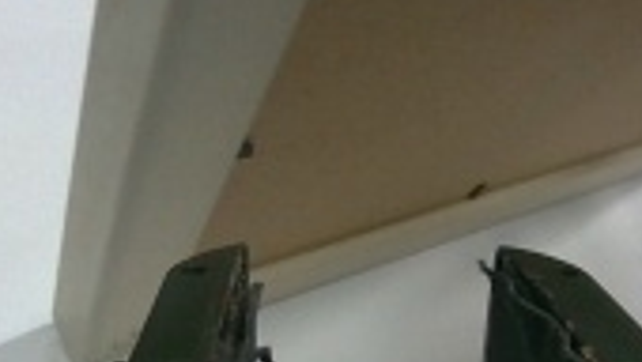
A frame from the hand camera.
Q: What's the range from the camera to pixel x=103, y=115?
[A] 262 mm
[B] 148 mm
[C] 820 mm
[D] 463 mm
A: [B] 148 mm
Q: From where this photo was taken, how far away is the brown backing board at x=549, y=9?
[A] 104 mm
[B] 184 mm
A: [B] 184 mm
Q: distance from the brown backing board at x=549, y=9 to pixel x=103, y=115?
[A] 213 mm
[B] 98 mm
A: [B] 98 mm
Q: Given 200 mm, is pixel x=458, y=1 nearer the camera than that?
[A] Yes
[B] No
A: [A] Yes
Q: Need depth of pixel x=492, y=47 from the camera.
[A] 370 mm
[B] 185 mm
A: [B] 185 mm
Q: Estimate the distance between the camera and pixel x=436, y=190.
[A] 244 mm
[B] 419 mm
A: [A] 244 mm
Q: Looking at this photo, what's the depth of pixel x=149, y=280?
[A] 564 mm
[B] 187 mm
[C] 325 mm
A: [B] 187 mm
Q: closer to camera: pixel x=152, y=220 or pixel x=183, y=322?
[A] pixel x=152, y=220
[B] pixel x=183, y=322
A: [B] pixel x=183, y=322
